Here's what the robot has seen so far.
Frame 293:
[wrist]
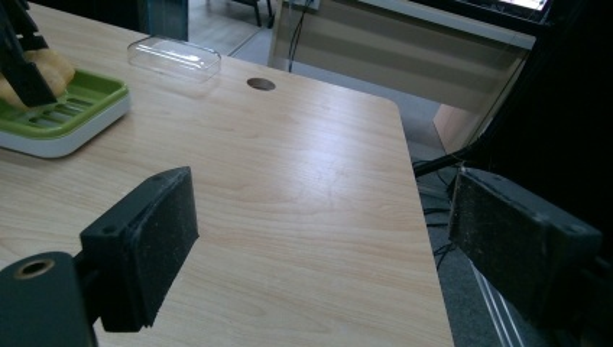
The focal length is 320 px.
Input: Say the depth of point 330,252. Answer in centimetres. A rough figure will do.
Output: about 29 centimeters
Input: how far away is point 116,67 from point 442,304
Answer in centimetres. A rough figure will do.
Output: about 54 centimeters
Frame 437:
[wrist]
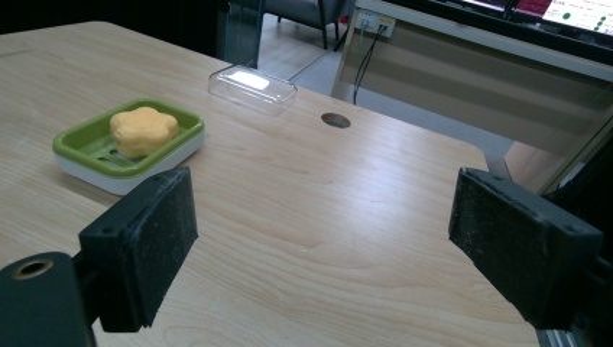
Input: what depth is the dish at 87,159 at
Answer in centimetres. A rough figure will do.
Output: about 28 centimeters
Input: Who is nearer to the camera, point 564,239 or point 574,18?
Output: point 564,239
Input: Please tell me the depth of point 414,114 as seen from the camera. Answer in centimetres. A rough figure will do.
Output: about 155 centimeters
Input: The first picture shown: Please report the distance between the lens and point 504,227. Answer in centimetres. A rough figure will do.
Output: about 8 centimeters
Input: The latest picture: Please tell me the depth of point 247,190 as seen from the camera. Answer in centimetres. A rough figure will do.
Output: about 34 centimeters
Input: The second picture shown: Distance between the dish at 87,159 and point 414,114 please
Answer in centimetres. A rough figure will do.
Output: about 149 centimeters
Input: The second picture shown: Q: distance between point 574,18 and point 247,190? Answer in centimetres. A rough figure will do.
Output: about 188 centimeters
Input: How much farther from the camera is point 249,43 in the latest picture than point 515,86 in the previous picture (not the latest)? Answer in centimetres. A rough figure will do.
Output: 89 centimeters
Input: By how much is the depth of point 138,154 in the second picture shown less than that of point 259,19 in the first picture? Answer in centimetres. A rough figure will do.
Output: 294 centimeters
